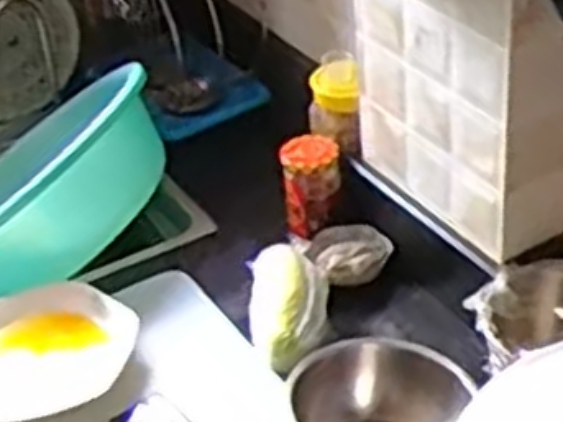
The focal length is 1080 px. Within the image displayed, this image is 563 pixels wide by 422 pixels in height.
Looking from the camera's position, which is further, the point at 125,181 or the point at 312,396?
the point at 125,181

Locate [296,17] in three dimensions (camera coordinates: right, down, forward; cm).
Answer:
(1.9, -25.4, 141.9)

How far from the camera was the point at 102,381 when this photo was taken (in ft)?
3.466

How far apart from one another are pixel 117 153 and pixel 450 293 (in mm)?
395

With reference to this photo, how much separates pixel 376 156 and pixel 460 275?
160 millimetres

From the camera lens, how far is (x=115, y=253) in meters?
1.273

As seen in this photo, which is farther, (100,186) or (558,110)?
(100,186)

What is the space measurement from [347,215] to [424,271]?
11.2 cm

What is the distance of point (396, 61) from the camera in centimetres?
109.1

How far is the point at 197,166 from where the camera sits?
1.428 m

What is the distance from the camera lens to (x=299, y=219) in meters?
1.253

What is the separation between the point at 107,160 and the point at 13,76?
36.7cm

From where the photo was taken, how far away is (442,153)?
108.6 centimetres

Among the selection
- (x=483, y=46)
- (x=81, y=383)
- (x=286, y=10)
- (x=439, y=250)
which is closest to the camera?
(x=483, y=46)

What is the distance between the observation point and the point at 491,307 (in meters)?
1.002

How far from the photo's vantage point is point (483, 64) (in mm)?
959

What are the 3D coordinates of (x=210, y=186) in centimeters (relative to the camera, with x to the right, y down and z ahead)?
(-9.4, -3.3, 143.1)

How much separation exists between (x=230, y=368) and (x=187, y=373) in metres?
0.044

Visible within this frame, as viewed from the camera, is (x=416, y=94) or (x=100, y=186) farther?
(x=100, y=186)

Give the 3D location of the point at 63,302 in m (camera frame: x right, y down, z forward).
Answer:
(-0.230, 0.097, 1.137)

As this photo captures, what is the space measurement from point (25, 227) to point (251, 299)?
0.847 feet

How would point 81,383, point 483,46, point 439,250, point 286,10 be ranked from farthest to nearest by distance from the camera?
point 286,10
point 439,250
point 81,383
point 483,46

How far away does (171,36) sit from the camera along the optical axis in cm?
142.1
